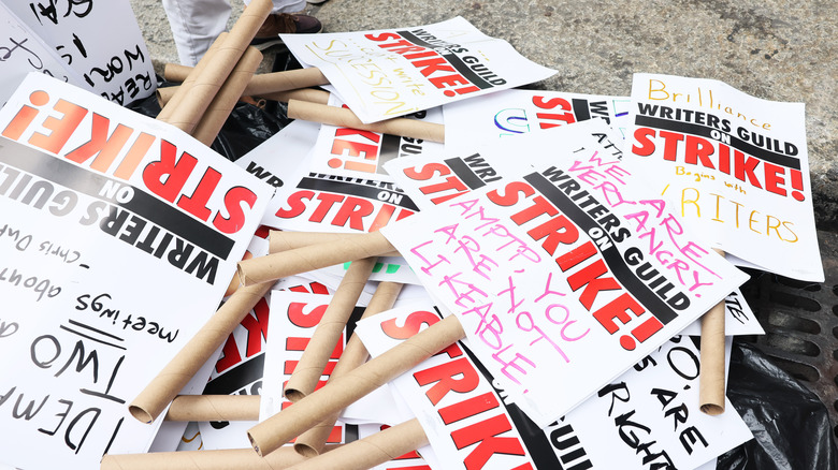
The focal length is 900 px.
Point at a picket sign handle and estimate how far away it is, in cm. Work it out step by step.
Location: (711, 362)
Edges: (711, 415), (716, 250)
Size in the image = sqrt((716 - 711)**2 + (415 - 250)**2) = 165 px
Physical size ~ 25.9 cm
Depth = focal length * physical size / size in the image = 900 * 25.9 / 165 = 141.3 cm
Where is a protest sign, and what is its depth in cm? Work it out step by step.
Location: (492, 169)
Edges: (389, 162), (763, 333)
Size in the image = sqrt((763 - 389)**2 + (333 - 162)**2) = 411 px
Physical size ~ 77.1 cm
Depth = focal length * physical size / size in the image = 900 * 77.1 / 411 = 168.8 cm
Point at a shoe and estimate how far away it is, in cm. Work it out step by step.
Location: (284, 28)
Edges: (250, 42), (318, 19)
Size in the image = sqrt((318 - 250)**2 + (42 - 19)**2) = 72 px
Physical size ~ 18.8 cm
Depth = focal length * physical size / size in the image = 900 * 18.8 / 72 = 235.0 cm
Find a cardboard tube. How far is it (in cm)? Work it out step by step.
Location: (352, 386)
Edges: (251, 444), (460, 324)
Size in the image = sqrt((460 - 251)**2 + (444 - 324)**2) = 241 px
Physical size ~ 35.9 cm
Depth = focal length * physical size / size in the image = 900 * 35.9 / 241 = 134.1 cm
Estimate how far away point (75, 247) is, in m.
1.47
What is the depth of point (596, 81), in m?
2.20
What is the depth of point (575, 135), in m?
1.76
